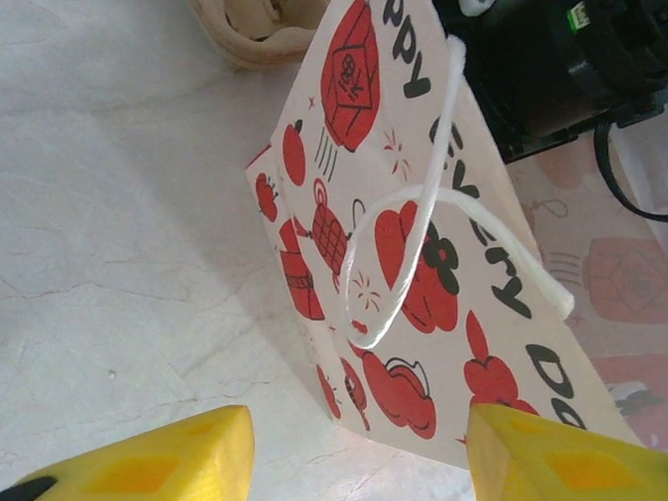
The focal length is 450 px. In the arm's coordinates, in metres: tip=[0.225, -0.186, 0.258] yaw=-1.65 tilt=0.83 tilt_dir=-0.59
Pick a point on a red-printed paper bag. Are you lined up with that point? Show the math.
Red-printed paper bag: pixel (477, 336)
Going straight down, the gripper lands at: (188, 389)
Offset right in the image ≈ 0.063 m
Offset up in the image ≈ 0.023 m
Image right, in the arm's axes = (cos(yaw), sin(yaw)) = (cos(-1.65), sin(-1.65)) = (-0.079, -0.997)
Image up, in the arm's axes = (-sin(yaw), cos(yaw)) = (0.997, -0.079)
Move = offset right * image right + offset up * image up = 0.063 * (-0.079, -0.997) + 0.023 * (0.997, -0.079) = (0.018, -0.065) m
Target = tip + move = (0.225, -0.186) + (0.018, -0.065) = (0.243, -0.251) m
Length of the move = sqrt(0.018^2 + (-0.065)^2) = 0.067 m
Lined up (within 0.02 m)? 0.067 >= 0.02, so no
